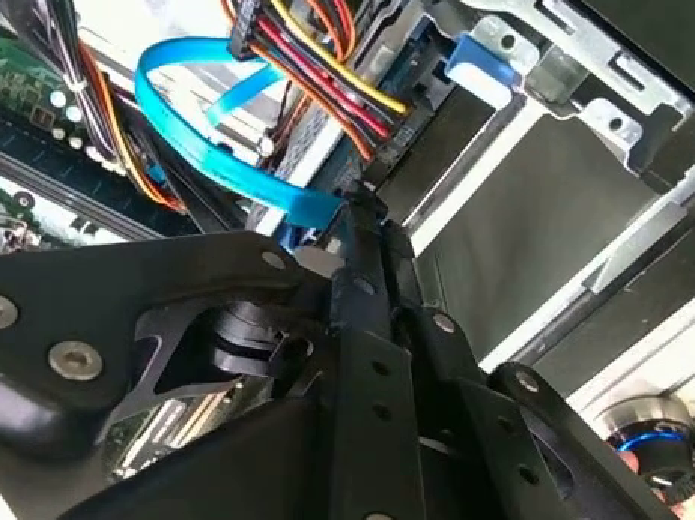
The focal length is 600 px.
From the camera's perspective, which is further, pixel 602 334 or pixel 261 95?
pixel 261 95

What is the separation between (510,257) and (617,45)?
122 mm

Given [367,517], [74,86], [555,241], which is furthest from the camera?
[74,86]

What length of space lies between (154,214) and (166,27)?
92 mm

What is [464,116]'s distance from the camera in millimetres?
158

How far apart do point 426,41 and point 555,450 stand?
0.102 meters

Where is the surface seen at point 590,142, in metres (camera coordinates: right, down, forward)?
(0.089, -0.043, 0.224)

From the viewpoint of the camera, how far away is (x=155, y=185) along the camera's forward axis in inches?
10.91

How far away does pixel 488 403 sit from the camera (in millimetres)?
98

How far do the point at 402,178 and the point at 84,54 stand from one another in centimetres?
14.7

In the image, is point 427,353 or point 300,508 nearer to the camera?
point 300,508

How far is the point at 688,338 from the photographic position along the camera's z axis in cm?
39.9

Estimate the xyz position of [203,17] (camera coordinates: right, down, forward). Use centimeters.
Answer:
(-7.0, -11.8, 29.1)

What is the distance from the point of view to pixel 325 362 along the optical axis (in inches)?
3.62

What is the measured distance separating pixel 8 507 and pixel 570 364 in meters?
0.155

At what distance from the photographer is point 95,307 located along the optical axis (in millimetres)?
79

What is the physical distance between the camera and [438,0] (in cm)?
14.7

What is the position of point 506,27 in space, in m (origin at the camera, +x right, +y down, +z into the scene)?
(0.036, -0.053, 0.139)

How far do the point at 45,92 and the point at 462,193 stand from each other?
22.9cm

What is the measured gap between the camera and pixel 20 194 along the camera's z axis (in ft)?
1.055

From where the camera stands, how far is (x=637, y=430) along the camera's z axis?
0.417 m

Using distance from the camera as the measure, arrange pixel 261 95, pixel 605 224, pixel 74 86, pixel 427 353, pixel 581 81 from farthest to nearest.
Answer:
pixel 261 95
pixel 74 86
pixel 605 224
pixel 581 81
pixel 427 353

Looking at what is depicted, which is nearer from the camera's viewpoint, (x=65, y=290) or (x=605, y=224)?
(x=65, y=290)
